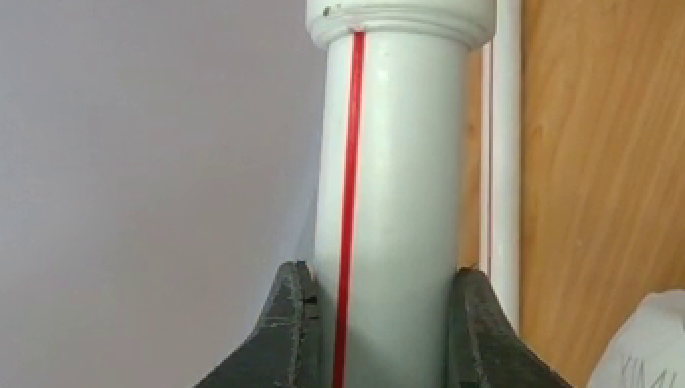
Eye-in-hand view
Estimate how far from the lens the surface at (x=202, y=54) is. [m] Its depth is about 0.576 m.
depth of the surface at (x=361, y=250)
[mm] About 136 mm from the camera.
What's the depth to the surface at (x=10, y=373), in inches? The camera is 21.7 in from the surface at (x=10, y=373).
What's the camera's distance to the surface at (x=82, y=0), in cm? The surface at (x=82, y=0) sits about 50.6 cm away.
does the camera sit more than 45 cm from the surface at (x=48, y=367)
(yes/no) yes
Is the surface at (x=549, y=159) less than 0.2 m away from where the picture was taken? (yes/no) no
